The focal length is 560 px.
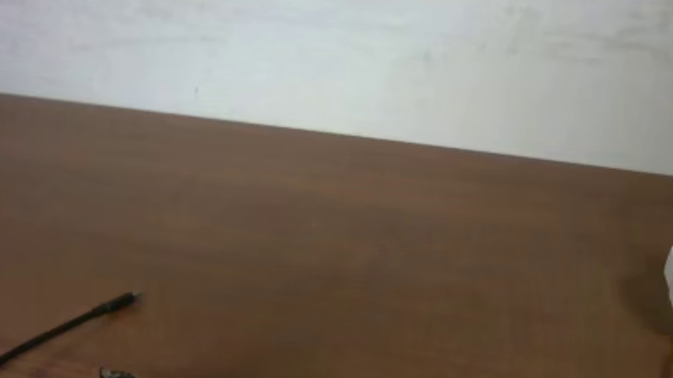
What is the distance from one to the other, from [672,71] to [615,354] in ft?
1.092

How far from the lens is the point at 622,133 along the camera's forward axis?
56.4 cm

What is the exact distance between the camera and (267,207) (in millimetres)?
510

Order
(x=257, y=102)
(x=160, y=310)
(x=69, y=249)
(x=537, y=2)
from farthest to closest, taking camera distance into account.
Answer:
(x=257, y=102) > (x=537, y=2) > (x=69, y=249) > (x=160, y=310)

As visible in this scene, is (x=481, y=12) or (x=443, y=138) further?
(x=443, y=138)

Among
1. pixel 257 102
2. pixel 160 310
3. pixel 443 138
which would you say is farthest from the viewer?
pixel 257 102

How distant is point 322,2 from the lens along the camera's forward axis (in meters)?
0.599

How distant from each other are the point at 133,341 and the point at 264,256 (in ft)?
0.370

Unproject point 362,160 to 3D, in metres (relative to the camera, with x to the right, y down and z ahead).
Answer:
(0.029, -0.030, 0.600)

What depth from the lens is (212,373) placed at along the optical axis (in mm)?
335

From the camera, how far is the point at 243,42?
2.115 feet

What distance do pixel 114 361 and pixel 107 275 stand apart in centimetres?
9.3

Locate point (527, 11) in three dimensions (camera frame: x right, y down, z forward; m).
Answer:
(0.191, -0.178, 0.540)

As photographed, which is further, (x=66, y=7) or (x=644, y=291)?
(x=66, y=7)

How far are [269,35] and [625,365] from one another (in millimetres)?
484

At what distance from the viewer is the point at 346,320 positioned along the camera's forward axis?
374mm

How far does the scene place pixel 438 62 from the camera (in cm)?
59.0

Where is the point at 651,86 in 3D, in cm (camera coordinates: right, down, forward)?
(32.2, -10.6, 53.4)

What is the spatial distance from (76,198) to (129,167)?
67 millimetres

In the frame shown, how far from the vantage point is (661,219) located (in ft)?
1.595

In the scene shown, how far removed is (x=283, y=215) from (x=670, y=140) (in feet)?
1.345

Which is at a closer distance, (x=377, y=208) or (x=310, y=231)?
(x=310, y=231)

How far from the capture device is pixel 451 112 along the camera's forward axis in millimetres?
609
